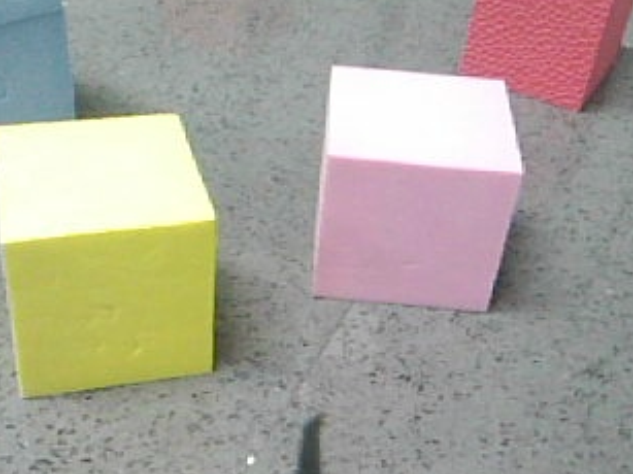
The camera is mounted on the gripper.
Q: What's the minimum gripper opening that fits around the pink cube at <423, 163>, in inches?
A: 2.5 in
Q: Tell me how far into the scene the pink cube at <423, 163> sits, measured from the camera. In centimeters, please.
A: 32.1 cm
